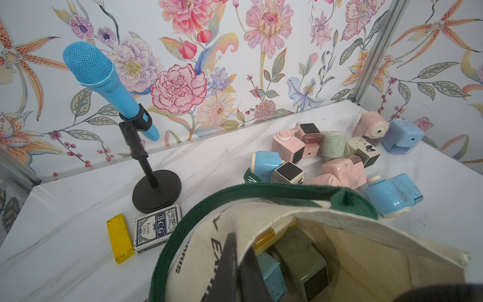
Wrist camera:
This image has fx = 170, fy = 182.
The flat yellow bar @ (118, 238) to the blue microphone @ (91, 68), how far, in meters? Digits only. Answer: 0.290
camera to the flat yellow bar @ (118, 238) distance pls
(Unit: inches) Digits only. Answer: 13.0
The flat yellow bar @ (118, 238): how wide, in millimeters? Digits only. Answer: 36
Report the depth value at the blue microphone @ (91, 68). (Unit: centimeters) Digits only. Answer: 21.2
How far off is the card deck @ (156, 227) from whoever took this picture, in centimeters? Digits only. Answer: 34.0
